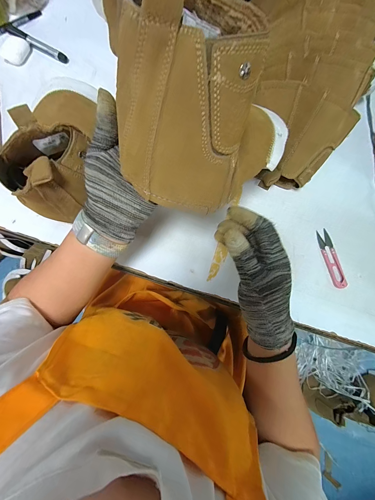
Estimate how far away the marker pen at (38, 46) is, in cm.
47.6
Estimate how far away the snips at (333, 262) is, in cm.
41.1
